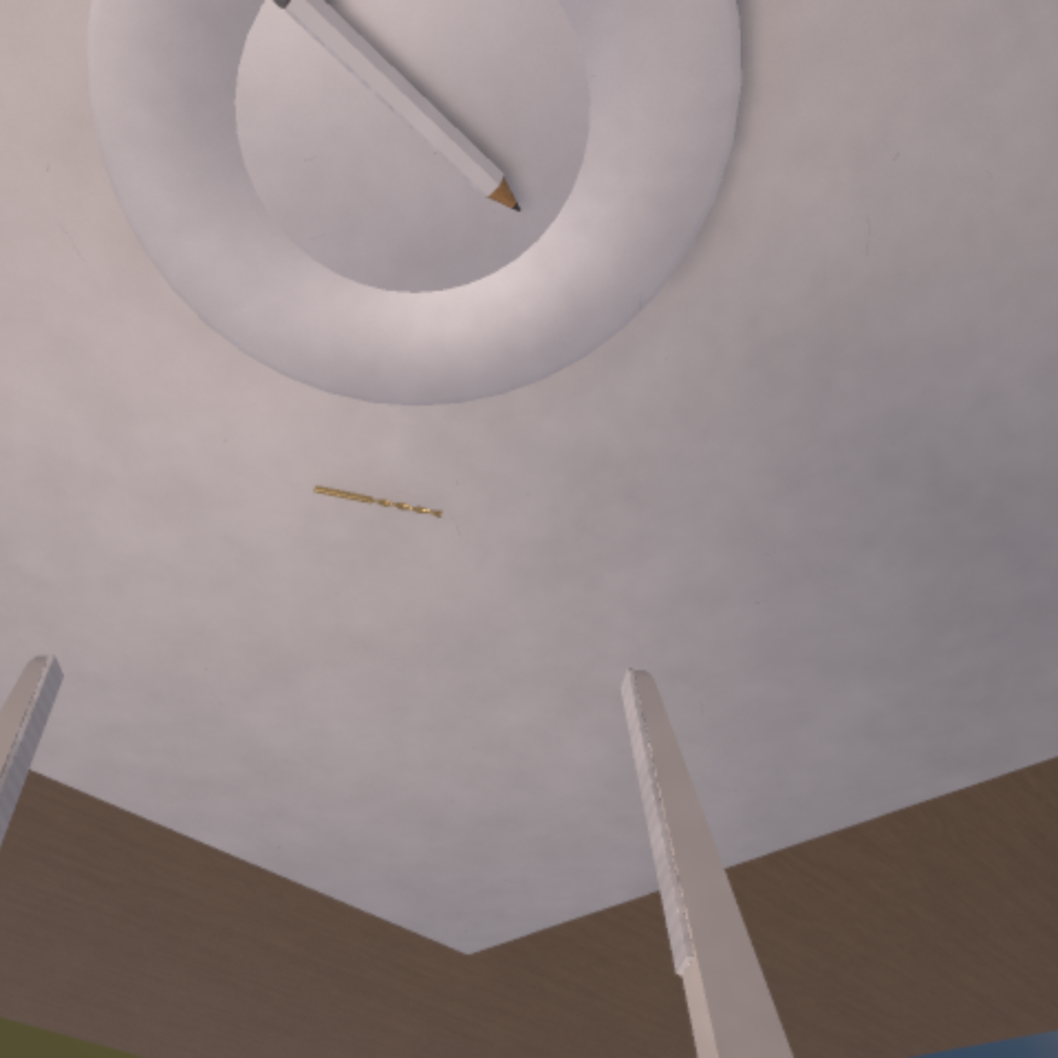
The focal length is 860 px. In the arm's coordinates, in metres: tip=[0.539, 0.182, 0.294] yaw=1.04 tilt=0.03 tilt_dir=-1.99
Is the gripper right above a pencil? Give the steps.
Pencil: at (400, 98)
Where the gripper would land: (409, 128)
Gap right in the picture ≈ -0.002 m
Gap up in the picture ≈ 0.014 m
Picture right, in the arm's axes = (cos(yaw), sin(yaw)) = (cos(1.04), sin(1.04)) = (0.506, 0.862)
Picture up, in the arm's axes = (-sin(yaw), cos(yaw)) = (-0.862, 0.506)
Move = gap right × picture right + gap up × picture up = -0.002 × (0.506, 0.862) + 0.014 × (-0.862, 0.506) = (-0.013, 0.005) m
Target = tip + move = (0.539, 0.182) + (-0.013, 0.005) = (0.526, 0.187) m
Length of the move = √((-0.013)² + 0.005²) = 0.014 m
Lined up (within 0.02 m)? 0.014 < 0.02, so yes
